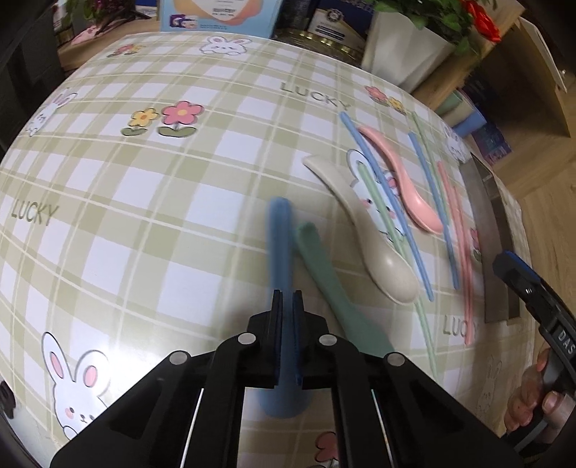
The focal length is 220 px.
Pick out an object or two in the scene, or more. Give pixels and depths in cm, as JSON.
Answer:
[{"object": "green spoon", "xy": [324, 273], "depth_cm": 15.1}, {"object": "blue spoon", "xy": [280, 245], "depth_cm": 15.2}]

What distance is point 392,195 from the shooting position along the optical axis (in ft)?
0.660

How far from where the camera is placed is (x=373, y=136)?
0.213 meters

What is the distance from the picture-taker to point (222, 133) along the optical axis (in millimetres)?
176

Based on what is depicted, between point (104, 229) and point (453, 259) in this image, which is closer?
point (104, 229)

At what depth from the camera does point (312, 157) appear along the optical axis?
187 millimetres

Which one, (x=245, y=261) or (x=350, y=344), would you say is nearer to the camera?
(x=350, y=344)

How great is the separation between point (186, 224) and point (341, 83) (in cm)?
30.2

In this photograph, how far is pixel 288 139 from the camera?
0.193 metres

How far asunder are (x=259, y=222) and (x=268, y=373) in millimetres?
109

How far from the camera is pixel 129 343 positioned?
10.0 cm

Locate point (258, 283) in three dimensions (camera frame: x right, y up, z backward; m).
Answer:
(-0.019, -0.032, -0.140)

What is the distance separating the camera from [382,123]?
257 millimetres

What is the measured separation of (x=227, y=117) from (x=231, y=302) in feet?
0.538

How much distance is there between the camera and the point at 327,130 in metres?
0.214

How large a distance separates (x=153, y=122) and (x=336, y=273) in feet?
0.689

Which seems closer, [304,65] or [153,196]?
[153,196]

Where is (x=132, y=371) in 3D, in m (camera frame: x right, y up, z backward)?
(-0.099, -0.087, -0.094)
